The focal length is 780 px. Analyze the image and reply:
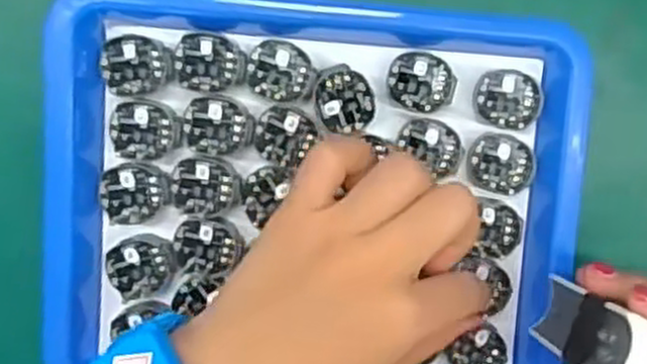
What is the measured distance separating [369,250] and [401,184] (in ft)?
0.087

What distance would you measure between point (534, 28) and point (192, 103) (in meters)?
0.147

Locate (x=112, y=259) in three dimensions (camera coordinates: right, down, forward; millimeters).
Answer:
(-89, 33, 344)

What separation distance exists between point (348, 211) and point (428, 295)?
4.2 cm

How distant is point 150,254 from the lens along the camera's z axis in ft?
1.127

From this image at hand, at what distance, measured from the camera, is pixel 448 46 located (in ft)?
1.094

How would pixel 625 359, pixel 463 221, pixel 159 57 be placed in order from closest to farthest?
pixel 625 359 → pixel 463 221 → pixel 159 57

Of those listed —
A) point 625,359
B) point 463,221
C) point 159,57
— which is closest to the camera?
point 625,359

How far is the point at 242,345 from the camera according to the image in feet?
0.891

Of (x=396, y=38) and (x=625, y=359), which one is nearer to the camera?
(x=625, y=359)

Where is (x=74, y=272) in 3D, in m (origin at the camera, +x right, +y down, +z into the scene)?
(-0.103, 0.038, 0.338)

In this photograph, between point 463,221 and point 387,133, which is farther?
point 387,133

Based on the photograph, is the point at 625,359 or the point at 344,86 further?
the point at 344,86

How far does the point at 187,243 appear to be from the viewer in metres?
0.343

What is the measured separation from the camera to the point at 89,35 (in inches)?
13.11

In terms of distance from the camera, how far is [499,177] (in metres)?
0.337

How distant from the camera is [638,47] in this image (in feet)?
1.116

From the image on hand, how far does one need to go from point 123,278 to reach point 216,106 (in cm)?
8.4

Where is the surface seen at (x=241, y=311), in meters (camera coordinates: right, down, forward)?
(-0.028, 0.045, 0.277)

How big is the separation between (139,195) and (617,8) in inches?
8.74

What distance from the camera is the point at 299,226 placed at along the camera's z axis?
0.282 metres

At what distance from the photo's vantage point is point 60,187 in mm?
326
